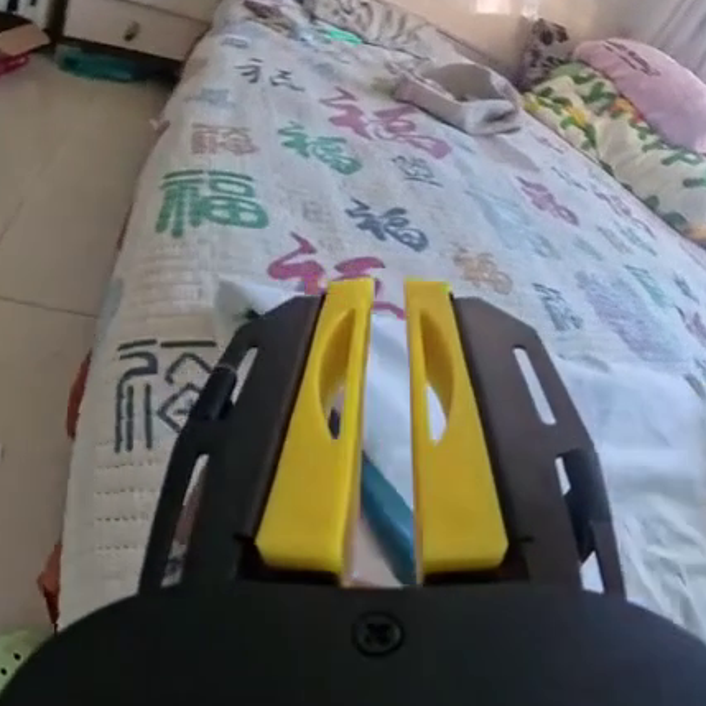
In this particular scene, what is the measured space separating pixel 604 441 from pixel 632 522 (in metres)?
0.100

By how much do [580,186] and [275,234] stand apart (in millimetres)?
981

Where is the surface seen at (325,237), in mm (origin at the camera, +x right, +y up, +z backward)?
(-29, 115, -454)

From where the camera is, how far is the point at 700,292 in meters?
0.931

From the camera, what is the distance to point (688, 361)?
25.33 inches

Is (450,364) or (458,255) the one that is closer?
(450,364)

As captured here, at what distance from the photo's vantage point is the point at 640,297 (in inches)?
28.13

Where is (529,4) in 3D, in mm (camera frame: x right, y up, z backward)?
(944, 1857, -1882)

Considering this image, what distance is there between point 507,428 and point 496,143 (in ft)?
3.481

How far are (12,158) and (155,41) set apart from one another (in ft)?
2.454

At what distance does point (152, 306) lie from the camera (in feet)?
1.095

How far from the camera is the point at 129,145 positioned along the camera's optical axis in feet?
4.101

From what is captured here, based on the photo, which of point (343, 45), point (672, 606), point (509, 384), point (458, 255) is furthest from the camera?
point (343, 45)

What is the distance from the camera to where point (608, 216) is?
3.179ft

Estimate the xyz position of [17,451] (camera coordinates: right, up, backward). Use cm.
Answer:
(-55.1, -18.4, -64.9)

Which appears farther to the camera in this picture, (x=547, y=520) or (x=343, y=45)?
(x=343, y=45)

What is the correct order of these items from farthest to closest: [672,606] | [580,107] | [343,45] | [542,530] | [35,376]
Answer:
[580,107]
[343,45]
[35,376]
[672,606]
[542,530]

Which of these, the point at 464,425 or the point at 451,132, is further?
the point at 451,132

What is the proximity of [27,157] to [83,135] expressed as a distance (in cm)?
21.4

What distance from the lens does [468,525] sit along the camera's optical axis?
0.069 metres

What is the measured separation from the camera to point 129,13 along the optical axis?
1.248 meters

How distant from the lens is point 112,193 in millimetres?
1105

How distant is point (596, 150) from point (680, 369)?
131.1 centimetres
